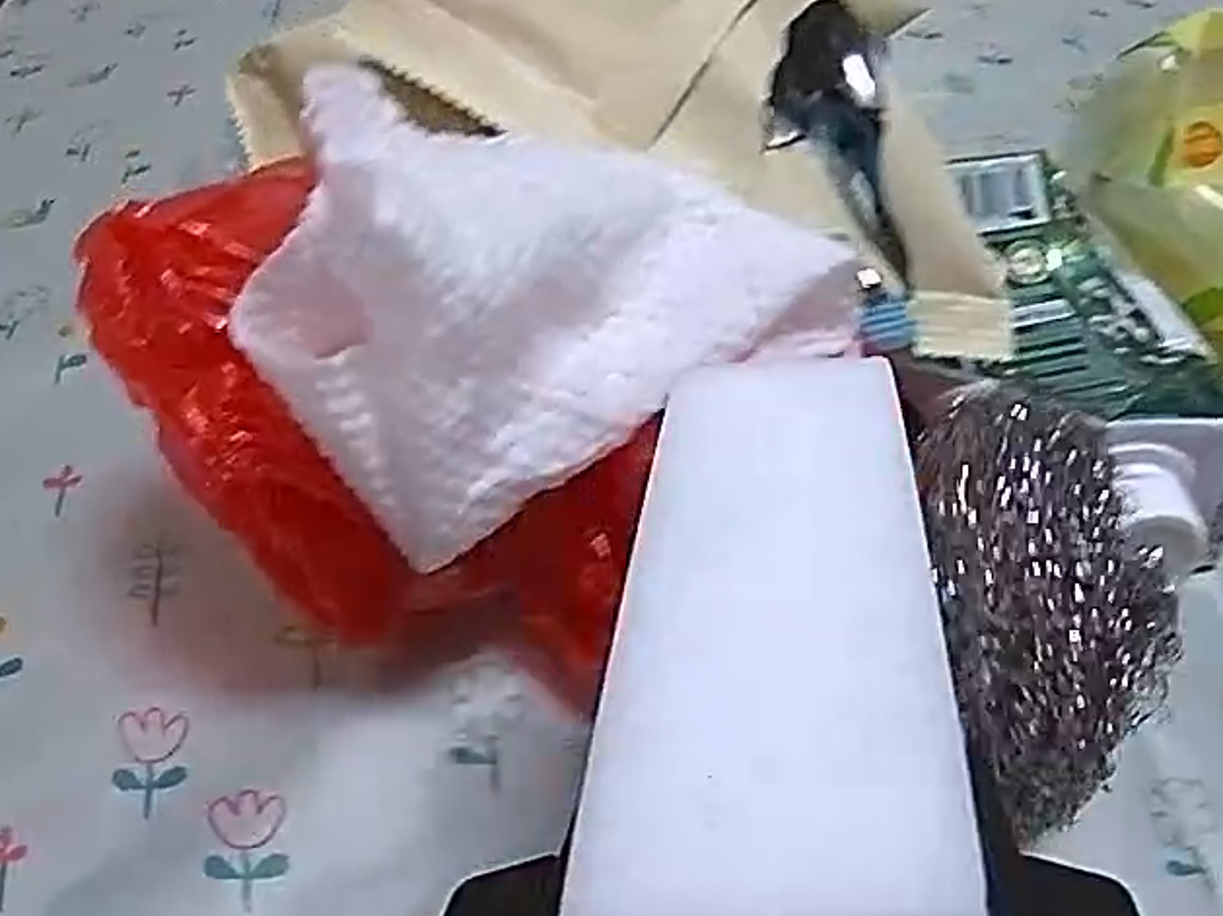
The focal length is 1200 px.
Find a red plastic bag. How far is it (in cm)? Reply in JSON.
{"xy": [197, 349], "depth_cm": 17.0}
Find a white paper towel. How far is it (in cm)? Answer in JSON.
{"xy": [508, 327], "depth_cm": 17.2}
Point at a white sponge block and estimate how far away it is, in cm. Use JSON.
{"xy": [782, 755], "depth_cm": 9.2}
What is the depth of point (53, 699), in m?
0.20
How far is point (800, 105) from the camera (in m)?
0.24
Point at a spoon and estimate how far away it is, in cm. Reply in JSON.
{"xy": [829, 74], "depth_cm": 23.8}
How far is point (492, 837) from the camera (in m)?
0.20
